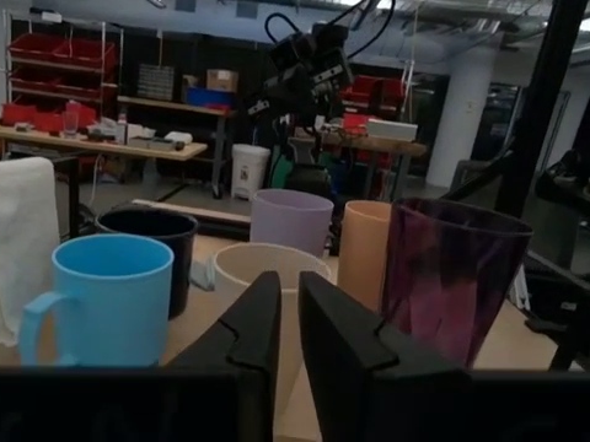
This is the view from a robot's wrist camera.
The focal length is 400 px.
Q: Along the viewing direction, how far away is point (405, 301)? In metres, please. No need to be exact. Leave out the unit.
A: 0.3
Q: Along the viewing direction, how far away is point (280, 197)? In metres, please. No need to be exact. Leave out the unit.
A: 0.4
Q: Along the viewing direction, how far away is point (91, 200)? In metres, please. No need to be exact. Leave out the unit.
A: 3.7
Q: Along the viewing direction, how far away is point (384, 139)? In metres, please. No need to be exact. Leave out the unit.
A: 2.6
